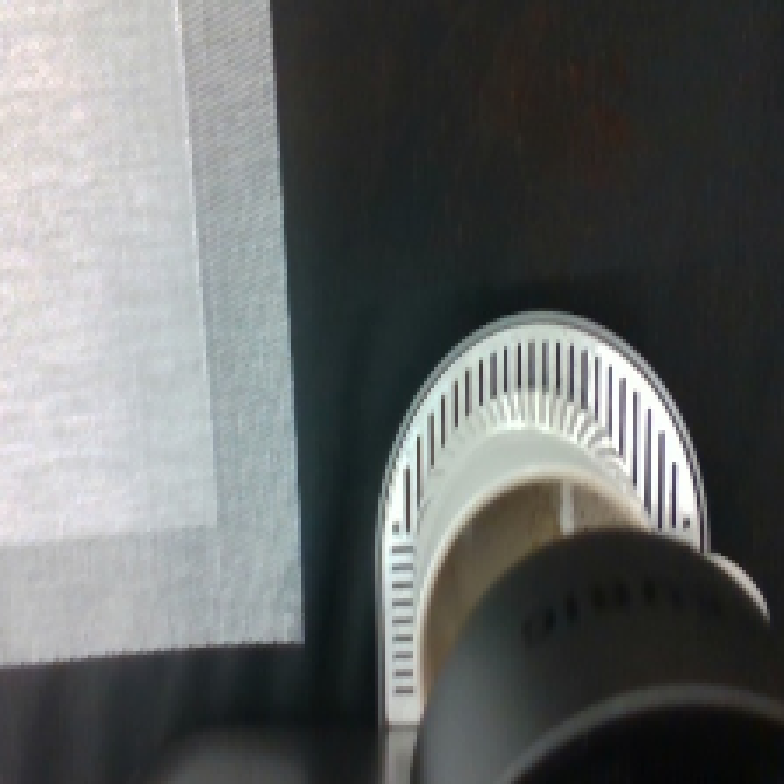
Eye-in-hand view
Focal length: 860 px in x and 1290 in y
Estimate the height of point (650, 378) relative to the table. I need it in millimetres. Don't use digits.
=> twenty-one millimetres
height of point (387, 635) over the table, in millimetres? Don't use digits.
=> eighteen millimetres
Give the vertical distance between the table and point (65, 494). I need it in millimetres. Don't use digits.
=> zero millimetres
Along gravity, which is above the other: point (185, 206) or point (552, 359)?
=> point (552, 359)
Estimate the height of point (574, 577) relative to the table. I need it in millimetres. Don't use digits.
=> two hundred nineteen millimetres
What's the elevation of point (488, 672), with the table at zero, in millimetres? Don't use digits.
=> two hundred twenty-six millimetres
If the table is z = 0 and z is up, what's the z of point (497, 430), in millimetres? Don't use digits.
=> forty-two millimetres
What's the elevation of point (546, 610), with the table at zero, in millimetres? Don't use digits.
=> two hundred twenty-four millimetres
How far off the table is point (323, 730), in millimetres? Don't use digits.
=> seventeen millimetres
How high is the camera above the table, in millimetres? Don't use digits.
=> four hundred six millimetres
